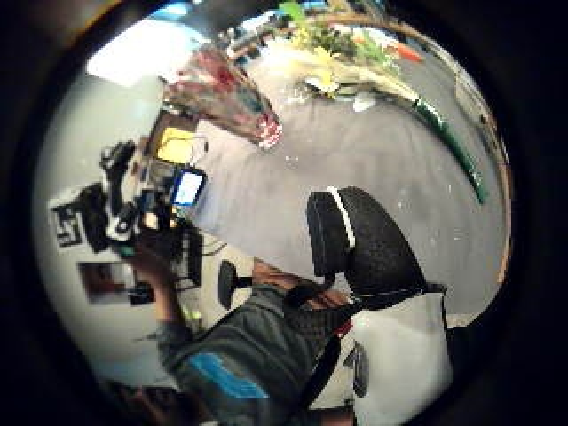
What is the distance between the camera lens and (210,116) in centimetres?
17.1
